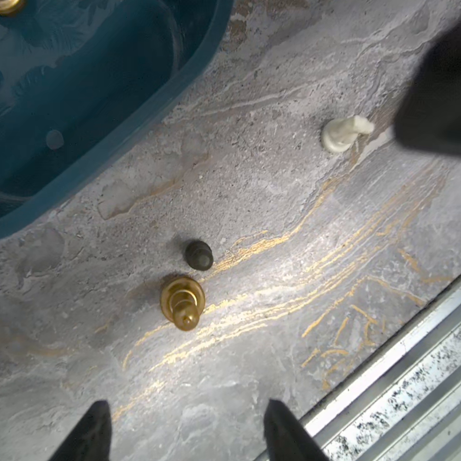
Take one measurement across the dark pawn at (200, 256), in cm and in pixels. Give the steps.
Actual size ≈ 1.8 cm
Endpoints: (187, 244), (211, 267)
Apparent size = √((211 − 187)² + (267 − 244)²) = 33 px
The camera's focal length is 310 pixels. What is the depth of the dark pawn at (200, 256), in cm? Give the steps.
Depth = focal length × actual size / apparent size = 310 × 1.8 / 33 = 16.9 cm
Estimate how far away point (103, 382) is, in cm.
17.8
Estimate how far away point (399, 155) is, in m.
0.18
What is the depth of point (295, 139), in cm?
17.6
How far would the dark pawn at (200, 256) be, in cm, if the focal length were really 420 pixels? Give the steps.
Depth = focal length × actual size / apparent size = 420 × 1.8 / 33 = 22.9 cm
